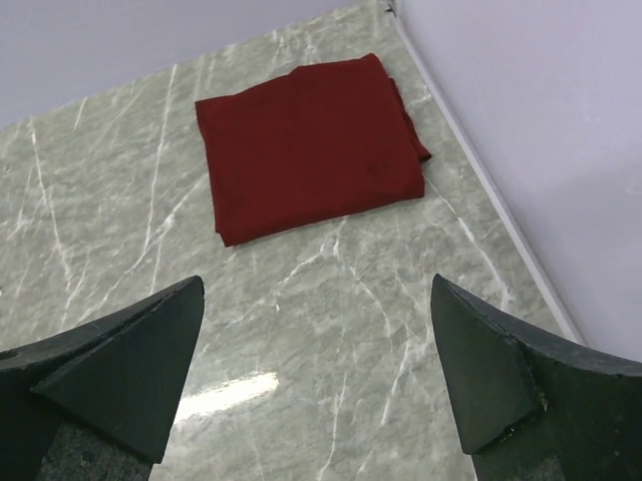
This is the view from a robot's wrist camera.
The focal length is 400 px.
Give me the range from the camera to point (339, 126).

47.0 cm

Quick check: how far is point (585, 201) from point (386, 205)?

19.6 cm

Point (585, 201) further away than point (230, 100)? Answer yes or no.

no

Find the real distance, not the image one, between point (607, 125) and point (230, 100).

41.7 cm

Tell me how far into the scene point (449, 377) sits, measured from the camera.

12.5 cm

Identify whichever of point (204, 202) and point (607, 125) lies farther from the camera.

point (204, 202)

how far away is point (386, 205) from the camera in this shot

45.4 cm

